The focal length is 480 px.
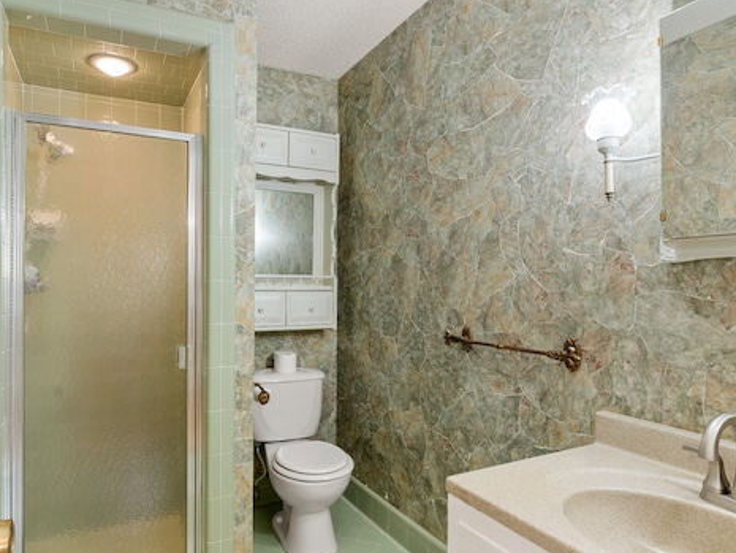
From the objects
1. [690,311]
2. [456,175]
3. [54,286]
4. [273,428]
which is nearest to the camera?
[690,311]

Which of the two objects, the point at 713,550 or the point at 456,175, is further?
the point at 456,175

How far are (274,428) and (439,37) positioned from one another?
2.07m

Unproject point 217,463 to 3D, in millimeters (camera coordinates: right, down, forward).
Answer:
(-590, 731, 1820)

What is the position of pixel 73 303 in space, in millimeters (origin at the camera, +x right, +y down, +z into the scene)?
(-1098, 101, 1714)

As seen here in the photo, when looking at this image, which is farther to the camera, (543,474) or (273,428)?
(273,428)

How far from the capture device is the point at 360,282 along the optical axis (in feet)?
9.29

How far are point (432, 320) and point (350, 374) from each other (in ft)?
2.76

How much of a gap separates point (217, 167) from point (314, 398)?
139 centimetres

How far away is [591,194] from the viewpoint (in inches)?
62.0

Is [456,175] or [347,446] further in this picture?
[347,446]

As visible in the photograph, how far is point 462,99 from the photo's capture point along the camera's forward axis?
210 centimetres

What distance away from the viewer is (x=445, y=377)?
7.08ft

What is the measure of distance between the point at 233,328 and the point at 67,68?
55.4 inches

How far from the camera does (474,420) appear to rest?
199 centimetres

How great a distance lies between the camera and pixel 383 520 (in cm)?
250

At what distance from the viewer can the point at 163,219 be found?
185 cm

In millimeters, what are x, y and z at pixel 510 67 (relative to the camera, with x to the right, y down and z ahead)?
(524, -776, 1876)

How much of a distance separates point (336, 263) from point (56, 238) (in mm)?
1633

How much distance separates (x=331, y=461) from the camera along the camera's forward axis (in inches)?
88.1

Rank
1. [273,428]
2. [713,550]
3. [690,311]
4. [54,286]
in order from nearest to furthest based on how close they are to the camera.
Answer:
[713,550], [690,311], [54,286], [273,428]

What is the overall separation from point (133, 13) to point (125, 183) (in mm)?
612

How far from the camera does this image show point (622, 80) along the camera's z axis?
1.50 meters
